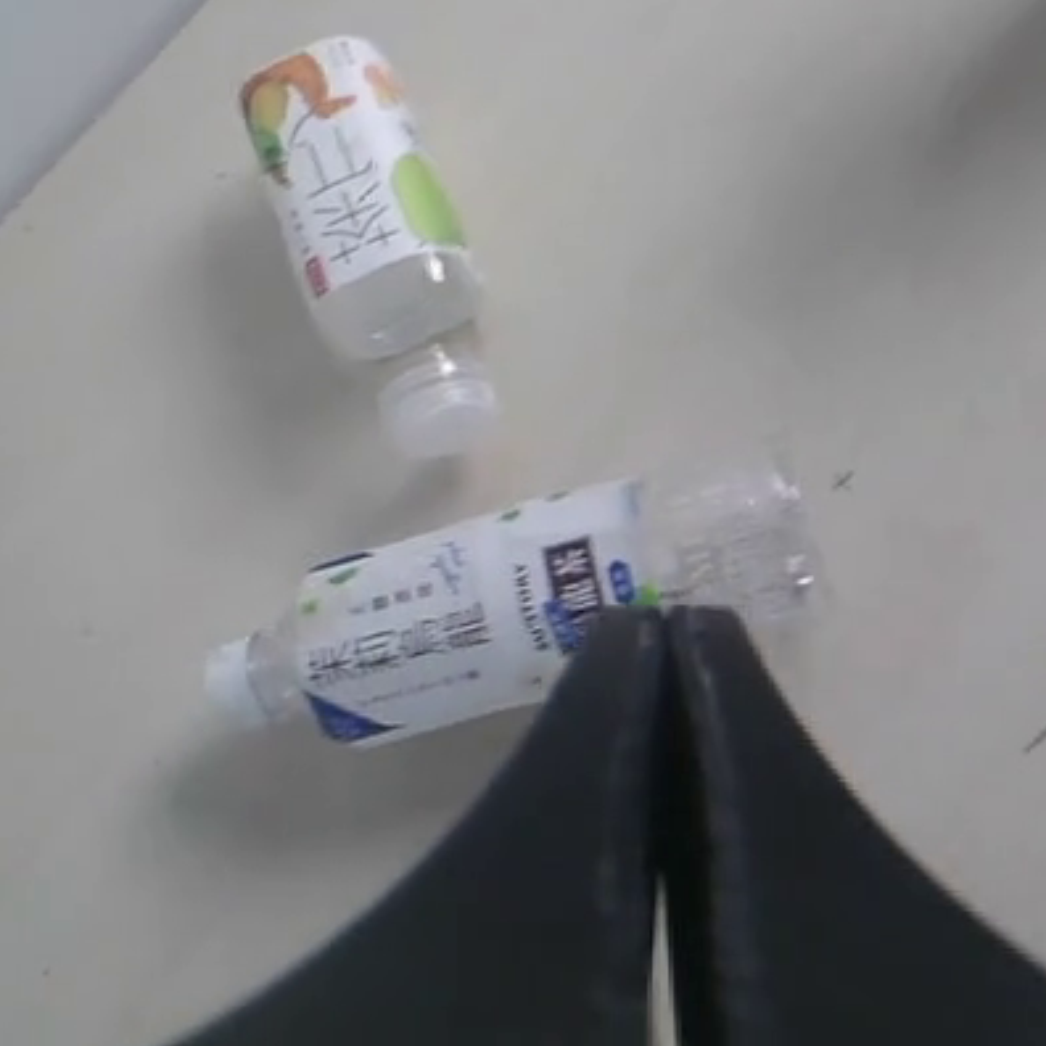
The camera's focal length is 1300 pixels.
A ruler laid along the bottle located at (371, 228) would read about 170 mm.
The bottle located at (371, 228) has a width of 62 mm.
